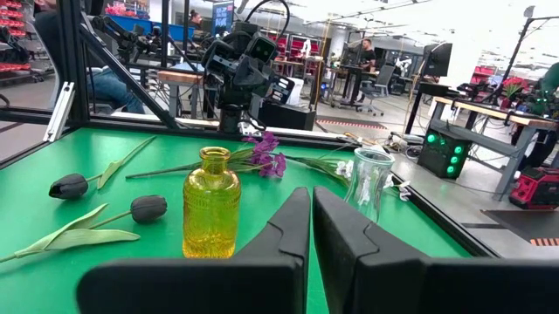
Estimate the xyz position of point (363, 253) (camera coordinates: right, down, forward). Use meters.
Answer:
(0.018, 0.021, 0.060)

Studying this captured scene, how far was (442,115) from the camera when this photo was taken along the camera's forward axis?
364.7 cm

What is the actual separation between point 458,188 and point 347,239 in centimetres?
376.5

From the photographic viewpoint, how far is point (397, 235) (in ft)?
1.485

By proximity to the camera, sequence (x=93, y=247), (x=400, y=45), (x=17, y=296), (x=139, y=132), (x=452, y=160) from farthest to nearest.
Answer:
1. (x=400, y=45)
2. (x=452, y=160)
3. (x=139, y=132)
4. (x=93, y=247)
5. (x=17, y=296)

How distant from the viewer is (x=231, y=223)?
1.079 ft

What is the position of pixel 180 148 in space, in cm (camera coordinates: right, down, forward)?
(-24.1, -2.2, 68.3)

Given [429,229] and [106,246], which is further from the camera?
[429,229]

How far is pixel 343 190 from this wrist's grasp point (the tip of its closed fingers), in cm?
49.2

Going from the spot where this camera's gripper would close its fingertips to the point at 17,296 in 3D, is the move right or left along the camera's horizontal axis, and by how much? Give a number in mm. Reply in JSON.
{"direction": "left", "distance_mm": 253}

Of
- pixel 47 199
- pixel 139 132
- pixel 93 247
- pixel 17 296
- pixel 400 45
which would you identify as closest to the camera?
pixel 17 296

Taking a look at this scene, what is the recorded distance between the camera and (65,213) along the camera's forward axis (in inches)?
15.08

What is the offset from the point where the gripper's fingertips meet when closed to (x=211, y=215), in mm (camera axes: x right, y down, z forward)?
(-86, 44, 201)

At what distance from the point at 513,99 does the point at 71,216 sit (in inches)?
168.51

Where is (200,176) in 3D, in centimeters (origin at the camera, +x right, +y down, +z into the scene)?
(-8.7, 2.1, 30.9)

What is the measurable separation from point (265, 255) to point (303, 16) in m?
5.216

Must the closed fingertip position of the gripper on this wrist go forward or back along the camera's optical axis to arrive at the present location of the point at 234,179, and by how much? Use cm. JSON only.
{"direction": "forward", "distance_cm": 21.5}

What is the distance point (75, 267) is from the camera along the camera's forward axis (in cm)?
29.8

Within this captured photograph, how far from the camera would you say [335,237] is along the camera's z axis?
0.075 metres

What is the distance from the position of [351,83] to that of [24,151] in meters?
5.229

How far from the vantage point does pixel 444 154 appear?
3.328 m

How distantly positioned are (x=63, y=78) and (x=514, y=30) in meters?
5.005

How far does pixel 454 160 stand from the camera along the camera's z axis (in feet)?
10.862

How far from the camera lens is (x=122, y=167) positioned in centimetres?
54.1

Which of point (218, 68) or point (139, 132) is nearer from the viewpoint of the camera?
point (218, 68)

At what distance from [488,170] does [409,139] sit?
1.274 m

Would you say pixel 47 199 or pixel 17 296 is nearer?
pixel 17 296
